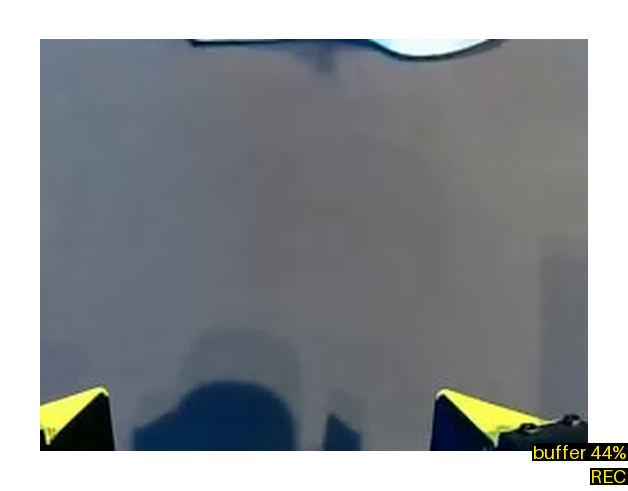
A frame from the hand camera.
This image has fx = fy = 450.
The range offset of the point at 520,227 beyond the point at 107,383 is 6.3 cm.
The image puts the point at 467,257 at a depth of 27.9 cm.
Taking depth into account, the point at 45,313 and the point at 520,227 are 31.6 cm apart.
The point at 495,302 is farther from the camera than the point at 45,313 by 4.1 cm.
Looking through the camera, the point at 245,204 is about 26.9 cm away.
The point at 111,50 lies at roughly 28.7 cm from the camera.
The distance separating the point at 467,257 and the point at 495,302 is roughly 3.5 cm.
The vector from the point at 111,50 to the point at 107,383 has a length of 23.5 cm.
